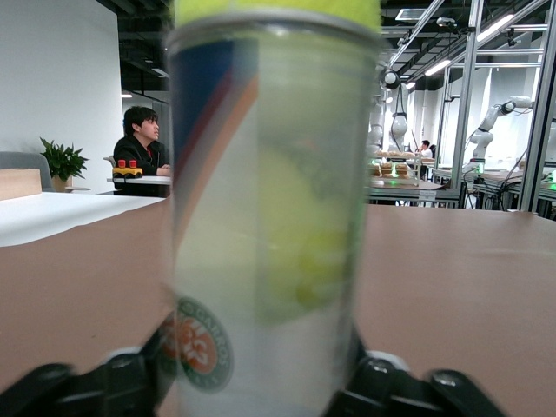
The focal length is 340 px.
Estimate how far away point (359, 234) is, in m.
0.101
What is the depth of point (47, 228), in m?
0.743
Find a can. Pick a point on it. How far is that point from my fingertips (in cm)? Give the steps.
Where the fingertips would meet: at (259, 339), depth ≈ 16.4 cm
Can: at (273, 84), depth ≈ 8.0 cm
Ahead = object depth - fingertip depth = 8.0 - 16.4 = -8.4 cm
Right of the fingertips ≈ 0.9 cm
Down from the fingertips ≈ -9.3 cm
Straight-line distance = √(ahead² + right² + down²) = √((-8.4)² + 0.9² + (-9.3)²) = 12.6 cm
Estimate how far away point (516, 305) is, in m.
0.406
